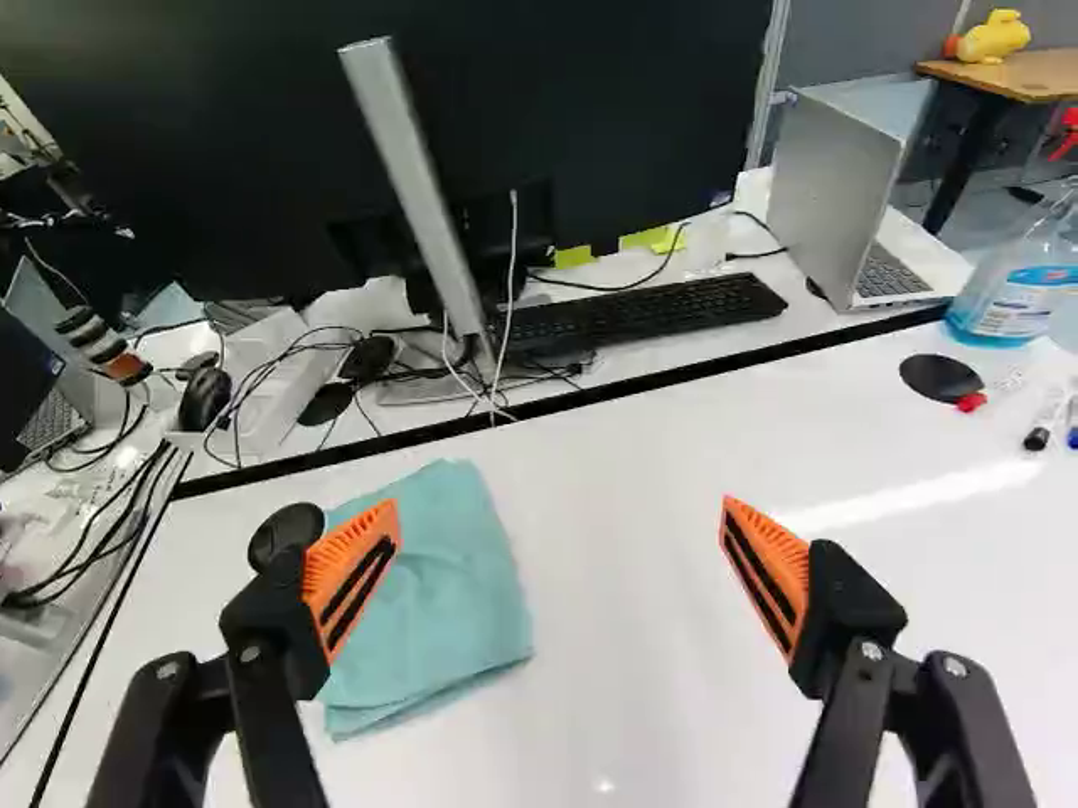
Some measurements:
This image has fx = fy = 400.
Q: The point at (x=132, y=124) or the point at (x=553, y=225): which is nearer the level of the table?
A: the point at (x=553, y=225)
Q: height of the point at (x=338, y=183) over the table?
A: 0.264 metres
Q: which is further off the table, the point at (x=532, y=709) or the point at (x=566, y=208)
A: the point at (x=566, y=208)
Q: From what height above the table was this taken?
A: 0.394 metres
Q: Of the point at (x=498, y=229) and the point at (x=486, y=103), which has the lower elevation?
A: the point at (x=498, y=229)
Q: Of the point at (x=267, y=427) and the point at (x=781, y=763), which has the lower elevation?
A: the point at (x=781, y=763)
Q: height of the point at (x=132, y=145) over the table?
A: 0.338 metres
